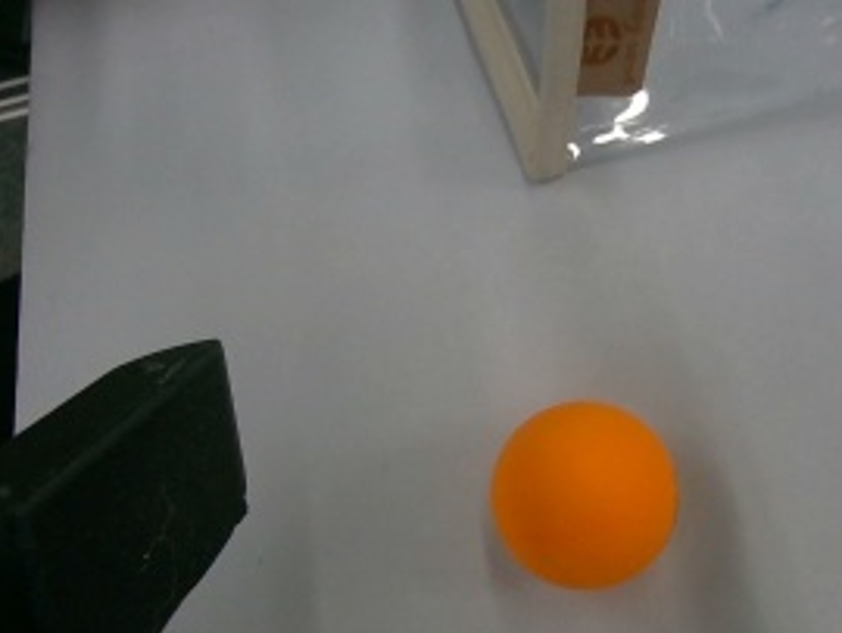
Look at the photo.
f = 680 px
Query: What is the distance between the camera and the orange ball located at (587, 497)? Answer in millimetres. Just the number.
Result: 130
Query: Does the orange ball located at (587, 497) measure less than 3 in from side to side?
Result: Yes.
